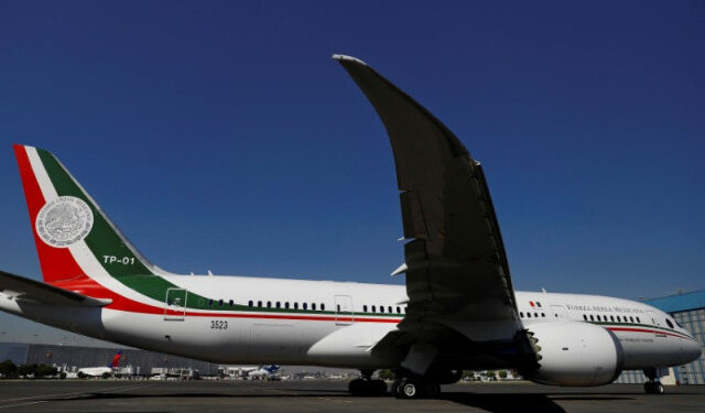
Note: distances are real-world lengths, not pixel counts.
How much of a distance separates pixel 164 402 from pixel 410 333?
5.74 m

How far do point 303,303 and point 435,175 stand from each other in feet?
24.1

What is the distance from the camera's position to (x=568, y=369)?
30.6 ft

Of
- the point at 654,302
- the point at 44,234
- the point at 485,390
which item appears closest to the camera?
the point at 44,234

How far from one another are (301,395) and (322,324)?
2.79m

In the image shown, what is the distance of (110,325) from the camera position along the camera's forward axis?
1153 centimetres

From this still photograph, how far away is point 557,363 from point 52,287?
11.0 meters

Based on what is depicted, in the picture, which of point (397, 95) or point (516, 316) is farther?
point (516, 316)

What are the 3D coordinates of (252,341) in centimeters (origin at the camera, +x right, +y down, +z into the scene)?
(-257, 349, 1213)

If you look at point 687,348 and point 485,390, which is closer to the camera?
point 687,348

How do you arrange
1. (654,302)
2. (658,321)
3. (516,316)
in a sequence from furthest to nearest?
(654,302) → (658,321) → (516,316)

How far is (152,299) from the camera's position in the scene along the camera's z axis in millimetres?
11922

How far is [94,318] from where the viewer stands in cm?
1148

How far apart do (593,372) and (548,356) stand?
0.88 m

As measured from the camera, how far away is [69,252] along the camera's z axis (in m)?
12.1

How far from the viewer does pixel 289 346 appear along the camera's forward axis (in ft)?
40.4

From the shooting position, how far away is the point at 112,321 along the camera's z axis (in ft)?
37.9

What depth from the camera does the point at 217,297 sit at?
12.3 m

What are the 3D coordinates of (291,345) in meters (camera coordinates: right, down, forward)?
(-1.60, 3.64, 12.34)

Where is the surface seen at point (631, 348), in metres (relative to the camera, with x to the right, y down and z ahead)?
(8.98, 4.57, 15.15)

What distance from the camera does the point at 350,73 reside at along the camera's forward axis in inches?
205

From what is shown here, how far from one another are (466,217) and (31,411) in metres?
7.57

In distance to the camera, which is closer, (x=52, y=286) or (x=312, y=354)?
(x=52, y=286)
